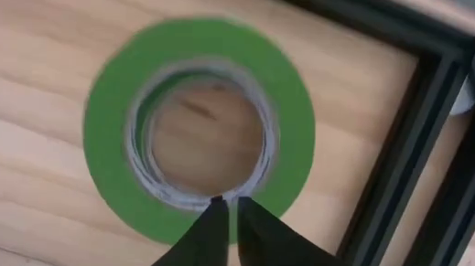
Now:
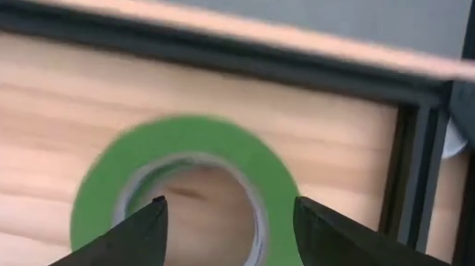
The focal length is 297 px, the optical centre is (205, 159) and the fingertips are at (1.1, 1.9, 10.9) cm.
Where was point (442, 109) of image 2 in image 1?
[463, 64]
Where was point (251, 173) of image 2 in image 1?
[273, 91]
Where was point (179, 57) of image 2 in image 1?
out of view
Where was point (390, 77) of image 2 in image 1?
[422, 21]
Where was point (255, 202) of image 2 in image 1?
[270, 121]
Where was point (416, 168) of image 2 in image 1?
[423, 120]
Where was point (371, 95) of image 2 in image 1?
[398, 37]
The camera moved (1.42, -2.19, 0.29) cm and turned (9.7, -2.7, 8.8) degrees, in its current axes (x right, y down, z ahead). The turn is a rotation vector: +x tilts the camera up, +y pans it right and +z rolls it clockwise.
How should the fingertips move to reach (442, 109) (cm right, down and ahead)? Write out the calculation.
Match in image 1: (463, 64)
Lens distortion: small
Corrected for the turn = (463, 64) rotated by (-9.7, 2.7, -8.8) degrees = (461, 76)
Disparity in y = 76 − 109 = -33 px
Pixels from centre = 76 − 159 = -83 px
Depth = (focal length × move down − pixels from centre × move ahead) / disparity = (297 × (-2.19) − (-83) × 0.29) / (-33) = (-650.43 − (-24.07)) / (-33) = -626.36 / (-33) = 19.0 cm
Right of the camera = (x − centre x) × depth / focal length = (442 − 205) × 19.0 / 297 = 15.2 cm
Down from the camera = (y − centre y) × depth / focal length = (109 − 159) × 19.0 / 297 = -3.2 cm
From the fingertips = (right, down, depth) − fingertips = (15.2, -3.2, 19.0) − (1.1, 1.9, 10.9) = (14.1, -5.1, 8.1) cm
Between the fingers? no
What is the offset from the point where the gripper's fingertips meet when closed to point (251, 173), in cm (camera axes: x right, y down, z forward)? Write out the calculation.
Match in image 1: (273, 91)
Lens distortion: small
Corrected for the turn = (273, 91) rotated by (-9.7, 2.7, -8.8) degrees = (279, 131)
Disparity in y = 131 − 173 = -42 px
Pixels from centre = 131 − 159 = -28 px
Depth = (focal length × move down − pixels from centre × move ahead) / disparity = (297 × (-2.19) − (-28) × 0.29) / (-42) = (-650.43 − (-8.12)) / (-42) = -642.31 / (-42) = 15.3 cm
Right of the camera = (x − centre x) × depth / focal length = (251 − 205) × 15.3 / 297 = 2.4 cm
Down from the camera = (y − centre y) × depth / focal length = (173 − 159) × 15.3 / 297 = 0.7 cm
From the fingertips = (right, down, depth) − fingertips = (2.4, 0.7, 15.3) − (1.1, 1.9, 10.9) = (1.3, -1.2, 4.4) cm
Between the fingers? no
